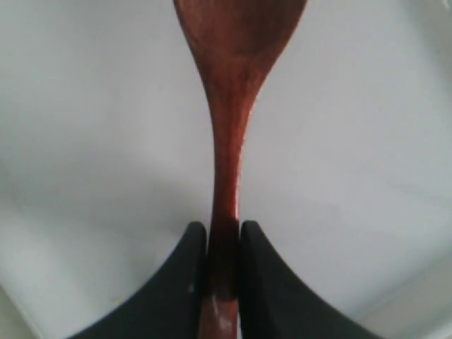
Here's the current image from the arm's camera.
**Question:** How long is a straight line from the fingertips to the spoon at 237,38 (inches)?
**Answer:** 2.7

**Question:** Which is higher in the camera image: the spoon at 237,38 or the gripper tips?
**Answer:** the spoon at 237,38

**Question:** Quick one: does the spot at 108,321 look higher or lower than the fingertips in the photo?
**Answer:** lower

